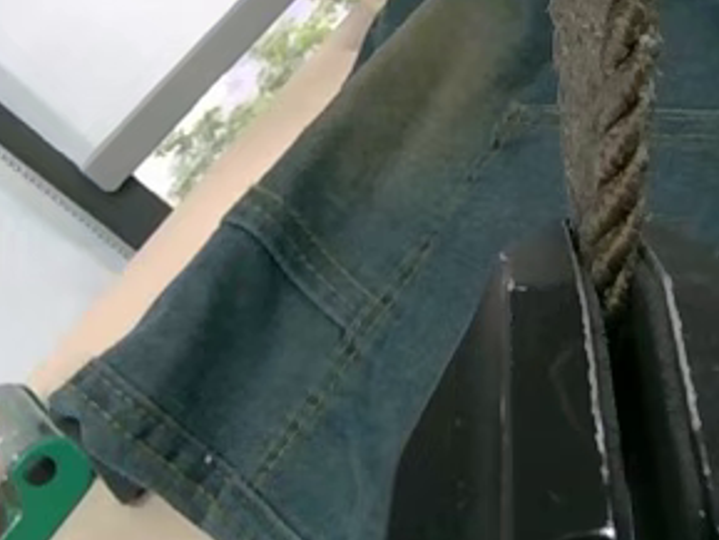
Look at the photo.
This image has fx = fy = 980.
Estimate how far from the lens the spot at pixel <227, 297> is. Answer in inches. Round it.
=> It's 12 in away.
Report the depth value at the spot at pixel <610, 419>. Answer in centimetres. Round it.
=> It's 7 cm away.
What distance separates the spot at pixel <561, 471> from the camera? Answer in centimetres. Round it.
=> It's about 6 cm away.
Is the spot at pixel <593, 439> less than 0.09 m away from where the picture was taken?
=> yes
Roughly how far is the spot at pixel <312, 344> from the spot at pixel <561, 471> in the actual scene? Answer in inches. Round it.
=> About 10 in, straight-line.
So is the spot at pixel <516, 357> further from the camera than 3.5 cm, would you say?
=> yes
